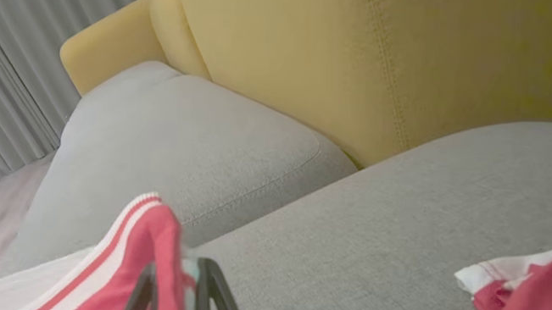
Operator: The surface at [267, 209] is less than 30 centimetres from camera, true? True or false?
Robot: false
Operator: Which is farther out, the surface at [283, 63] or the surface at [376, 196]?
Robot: the surface at [283, 63]
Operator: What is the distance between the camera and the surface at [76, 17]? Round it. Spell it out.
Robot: three hundred twenty-two centimetres
